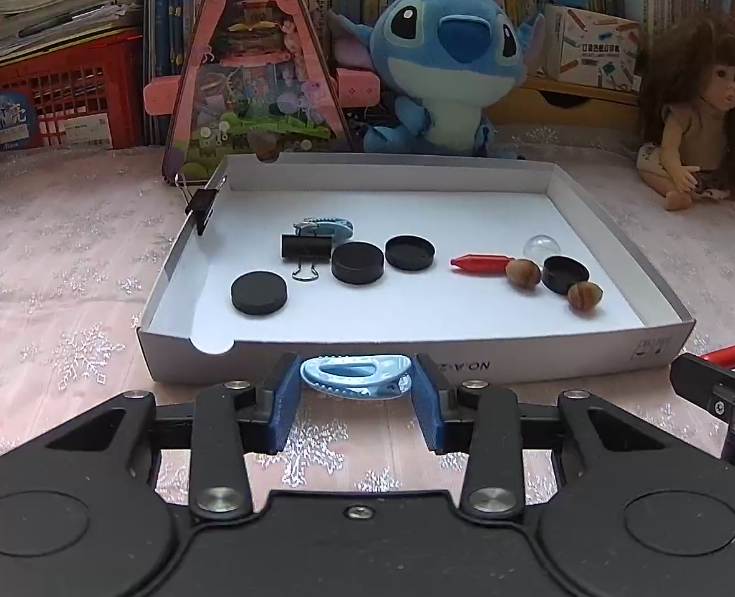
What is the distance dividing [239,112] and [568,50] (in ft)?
1.289

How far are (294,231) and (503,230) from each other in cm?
16.3

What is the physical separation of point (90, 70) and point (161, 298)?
1.166ft

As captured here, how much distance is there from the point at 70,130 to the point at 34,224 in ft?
0.571

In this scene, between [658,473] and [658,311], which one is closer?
[658,473]

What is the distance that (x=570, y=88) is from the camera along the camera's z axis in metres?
0.489

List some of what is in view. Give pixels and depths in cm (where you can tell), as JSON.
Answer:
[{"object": "Stitch plush", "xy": [442, 66], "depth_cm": 36.4}, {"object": "clear dome", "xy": [540, 247]}, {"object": "black binder clip", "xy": [304, 247], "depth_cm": 30.1}, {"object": "pink triangular toy house", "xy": [253, 47], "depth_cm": 35.6}, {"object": "shallow white box lid", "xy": [611, 351], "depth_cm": 22.5}, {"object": "light blue oval clip", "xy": [356, 374], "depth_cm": 14.5}]

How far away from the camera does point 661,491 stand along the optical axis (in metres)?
0.057

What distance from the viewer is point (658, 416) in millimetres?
215

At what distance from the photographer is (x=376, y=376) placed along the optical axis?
14.2 cm

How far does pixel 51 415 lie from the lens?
0.625 ft

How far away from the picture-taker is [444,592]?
4.7 centimetres

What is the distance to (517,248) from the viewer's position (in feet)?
1.105

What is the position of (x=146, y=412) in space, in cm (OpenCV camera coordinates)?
(-4.6, 2.5, 8.7)

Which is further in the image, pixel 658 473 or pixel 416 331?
pixel 416 331

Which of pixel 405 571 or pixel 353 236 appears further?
pixel 353 236

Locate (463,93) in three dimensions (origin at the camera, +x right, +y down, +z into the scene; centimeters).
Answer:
(8.8, -18.3, 38.6)

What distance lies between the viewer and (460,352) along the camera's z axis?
0.696 feet
